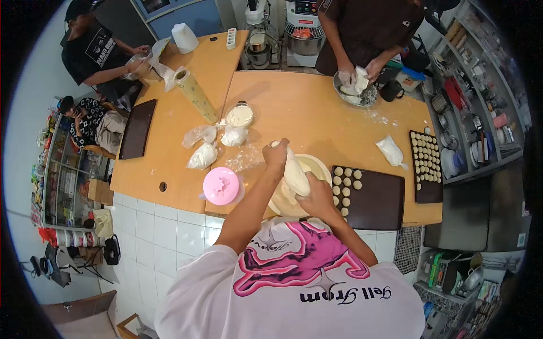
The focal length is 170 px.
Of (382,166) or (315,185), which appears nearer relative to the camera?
(315,185)

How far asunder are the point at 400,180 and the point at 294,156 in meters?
0.543

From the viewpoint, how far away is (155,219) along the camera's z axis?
1.368m

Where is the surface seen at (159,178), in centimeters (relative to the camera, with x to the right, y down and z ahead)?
(-53.5, 3.8, 70.7)

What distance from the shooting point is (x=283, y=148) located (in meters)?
0.455

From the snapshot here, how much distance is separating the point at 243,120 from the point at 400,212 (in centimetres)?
80.5

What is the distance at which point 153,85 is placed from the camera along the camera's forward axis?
865 mm

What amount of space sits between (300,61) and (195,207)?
1602 mm

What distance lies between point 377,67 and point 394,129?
312mm

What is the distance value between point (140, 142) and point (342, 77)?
105.6cm

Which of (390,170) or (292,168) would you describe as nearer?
(292,168)

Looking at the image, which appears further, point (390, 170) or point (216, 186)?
point (390, 170)

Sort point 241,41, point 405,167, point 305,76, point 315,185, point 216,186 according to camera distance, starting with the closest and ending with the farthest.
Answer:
point 315,185, point 216,186, point 405,167, point 305,76, point 241,41

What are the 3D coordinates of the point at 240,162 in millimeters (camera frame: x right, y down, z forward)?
(-126, -34, 693)

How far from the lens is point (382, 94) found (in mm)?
712

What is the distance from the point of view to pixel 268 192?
431 millimetres

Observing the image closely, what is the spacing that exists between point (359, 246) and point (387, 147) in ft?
1.646

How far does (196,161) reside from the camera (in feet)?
2.135

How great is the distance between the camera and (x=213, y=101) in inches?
30.19

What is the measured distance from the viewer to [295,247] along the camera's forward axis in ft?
1.087

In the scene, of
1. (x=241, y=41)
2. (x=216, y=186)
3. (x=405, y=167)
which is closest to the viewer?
(x=216, y=186)

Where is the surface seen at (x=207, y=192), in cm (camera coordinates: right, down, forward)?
(-20.3, 6.9, 52.0)

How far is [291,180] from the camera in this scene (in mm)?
410
